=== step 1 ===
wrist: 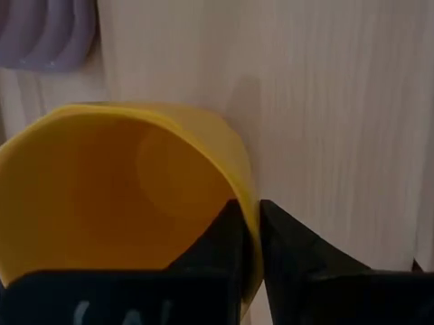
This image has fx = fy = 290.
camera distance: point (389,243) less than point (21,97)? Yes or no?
Yes.
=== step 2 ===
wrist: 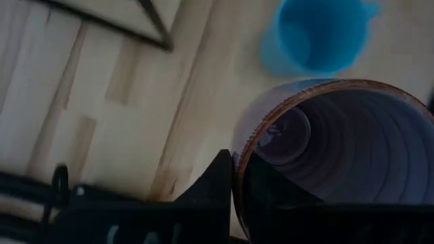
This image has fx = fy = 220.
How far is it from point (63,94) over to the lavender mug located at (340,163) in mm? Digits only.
306
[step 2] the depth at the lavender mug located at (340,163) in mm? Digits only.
137
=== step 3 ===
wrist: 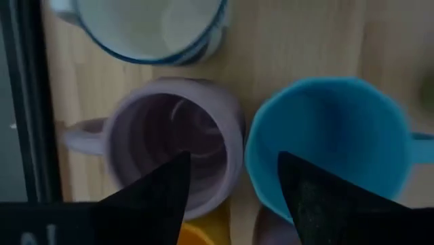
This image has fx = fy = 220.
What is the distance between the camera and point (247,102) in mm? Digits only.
210
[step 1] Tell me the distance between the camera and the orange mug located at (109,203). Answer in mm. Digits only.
146
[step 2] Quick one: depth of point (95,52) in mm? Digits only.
269
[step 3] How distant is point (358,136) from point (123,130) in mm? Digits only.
152
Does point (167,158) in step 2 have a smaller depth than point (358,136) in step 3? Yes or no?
No.
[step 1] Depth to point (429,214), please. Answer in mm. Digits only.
200
